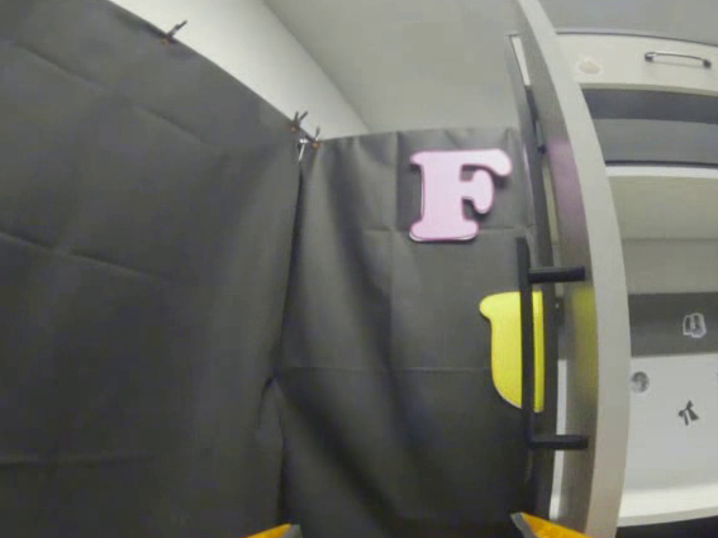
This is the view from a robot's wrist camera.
How far is the spot at pixel (427,58) located from the spot at pixel (372,399), in centimetres? Roughly is fine.
Answer: 250
At which pixel can you see the cabinet, and how far away, in centimetres?
Answer: (707,203), 43 centimetres
